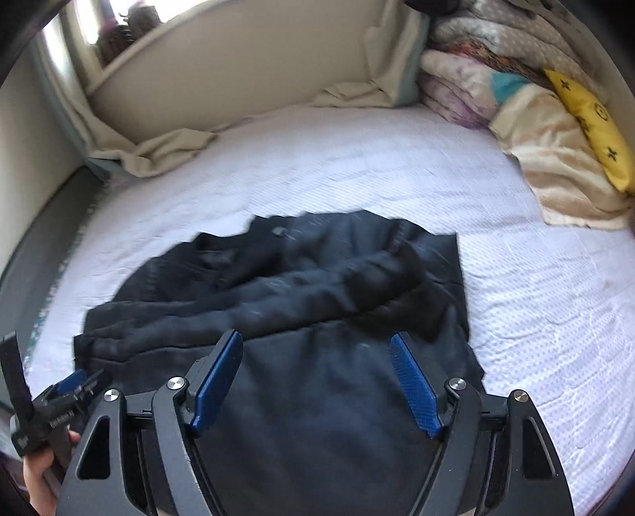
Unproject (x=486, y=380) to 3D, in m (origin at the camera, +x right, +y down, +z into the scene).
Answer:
(0.153, 0.096, 0.162)

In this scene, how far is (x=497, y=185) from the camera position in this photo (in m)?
0.294

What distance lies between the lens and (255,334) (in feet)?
0.591

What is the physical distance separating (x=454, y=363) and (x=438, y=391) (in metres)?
0.104

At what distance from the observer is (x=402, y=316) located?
17.8 centimetres

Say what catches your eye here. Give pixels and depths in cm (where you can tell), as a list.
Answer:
- white bedspread (397, 166): 36.3 cm
- black jacket (302, 286)

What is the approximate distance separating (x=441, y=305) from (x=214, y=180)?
524 millimetres

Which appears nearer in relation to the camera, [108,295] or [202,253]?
[202,253]

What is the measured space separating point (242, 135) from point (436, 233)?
0.641 metres

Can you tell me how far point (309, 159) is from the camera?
44.5cm

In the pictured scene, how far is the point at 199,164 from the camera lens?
59.1cm

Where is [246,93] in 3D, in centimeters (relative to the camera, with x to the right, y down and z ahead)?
(-23.8, -62.6, 65.9)

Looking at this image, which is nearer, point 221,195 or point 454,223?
point 454,223

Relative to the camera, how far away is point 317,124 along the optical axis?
559 mm

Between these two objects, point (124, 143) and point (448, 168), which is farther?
point (124, 143)

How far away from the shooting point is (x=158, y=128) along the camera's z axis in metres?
0.690

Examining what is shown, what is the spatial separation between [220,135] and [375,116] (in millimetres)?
524

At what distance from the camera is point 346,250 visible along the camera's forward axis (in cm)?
24.7
